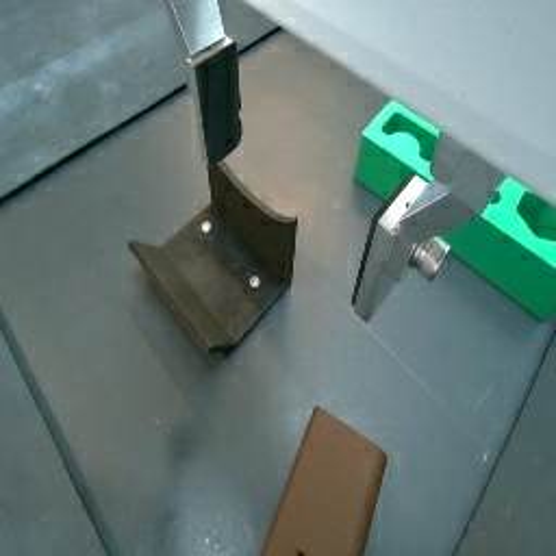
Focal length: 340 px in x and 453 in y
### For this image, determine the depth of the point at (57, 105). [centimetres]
41.0

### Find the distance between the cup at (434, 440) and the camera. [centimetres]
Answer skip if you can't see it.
skip

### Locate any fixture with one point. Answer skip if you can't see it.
(218, 272)

